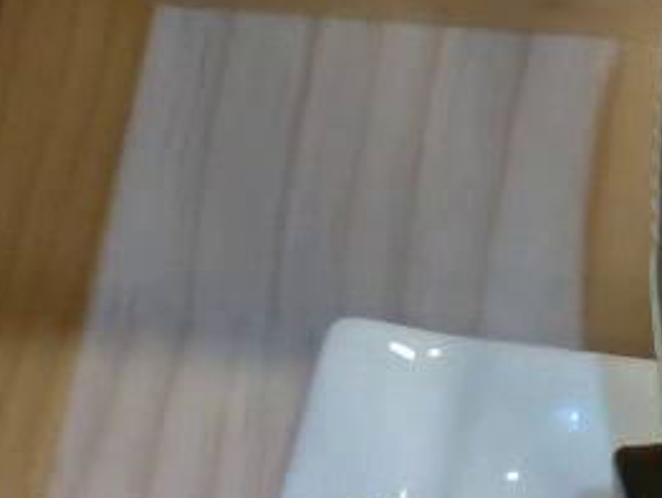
The camera sees pixel <332, 276> at a depth of 289 mm.
The distance between the lens and pixel <21, 203> is 309 mm.
Seen from the camera, pixel <385, 147> lies at a depth of 294 mm.
The z-distance from the camera to pixel <226, 436> is 284 mm.
